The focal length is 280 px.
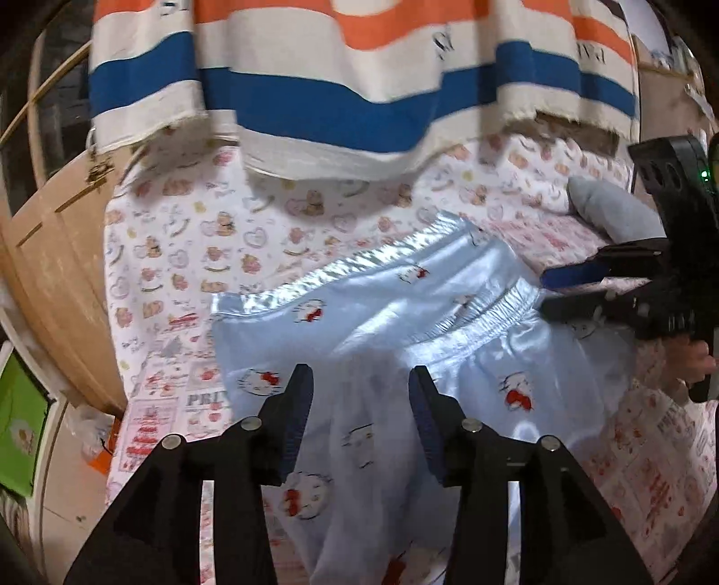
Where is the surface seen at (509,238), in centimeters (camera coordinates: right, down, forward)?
(21.9, -9.0, 35.0)

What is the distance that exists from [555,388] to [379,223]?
1.028 ft

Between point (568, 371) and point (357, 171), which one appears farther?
point (357, 171)

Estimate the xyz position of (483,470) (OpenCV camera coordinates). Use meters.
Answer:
(0.030, 0.041, 0.053)

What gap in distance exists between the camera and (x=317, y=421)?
15.6 cm

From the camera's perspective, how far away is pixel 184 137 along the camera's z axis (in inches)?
10.79

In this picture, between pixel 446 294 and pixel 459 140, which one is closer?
pixel 446 294

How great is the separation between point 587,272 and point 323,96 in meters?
0.272

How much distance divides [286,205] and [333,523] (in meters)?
0.351

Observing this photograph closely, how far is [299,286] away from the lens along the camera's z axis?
0.912 feet

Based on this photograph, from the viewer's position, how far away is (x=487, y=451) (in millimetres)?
59

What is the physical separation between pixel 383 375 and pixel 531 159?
1.460 ft

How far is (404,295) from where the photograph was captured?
24.3cm

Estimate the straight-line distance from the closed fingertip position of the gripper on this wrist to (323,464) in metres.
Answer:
0.058

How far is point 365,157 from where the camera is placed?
0.821ft

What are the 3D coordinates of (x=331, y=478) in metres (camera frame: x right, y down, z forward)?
(-0.014, 0.094, 0.125)

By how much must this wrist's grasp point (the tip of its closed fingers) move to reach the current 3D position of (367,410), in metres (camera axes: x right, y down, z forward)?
(0.006, 0.031, 0.028)

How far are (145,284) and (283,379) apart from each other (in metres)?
0.345

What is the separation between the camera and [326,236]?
15.12 inches

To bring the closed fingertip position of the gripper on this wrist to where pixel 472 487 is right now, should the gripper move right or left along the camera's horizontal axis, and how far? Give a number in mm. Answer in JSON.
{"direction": "right", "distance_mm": 26}

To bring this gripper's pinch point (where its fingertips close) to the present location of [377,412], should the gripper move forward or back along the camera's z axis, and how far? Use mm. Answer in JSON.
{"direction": "forward", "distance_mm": 24}

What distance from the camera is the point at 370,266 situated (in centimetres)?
29.1

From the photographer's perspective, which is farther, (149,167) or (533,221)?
(533,221)

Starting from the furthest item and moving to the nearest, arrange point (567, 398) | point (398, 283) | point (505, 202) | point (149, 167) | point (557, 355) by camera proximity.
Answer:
point (505, 202), point (149, 167), point (398, 283), point (557, 355), point (567, 398)

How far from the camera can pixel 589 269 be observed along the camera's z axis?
0.503ft

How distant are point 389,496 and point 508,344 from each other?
13.5 cm

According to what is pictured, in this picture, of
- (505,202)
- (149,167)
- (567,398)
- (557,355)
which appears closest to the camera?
(567,398)
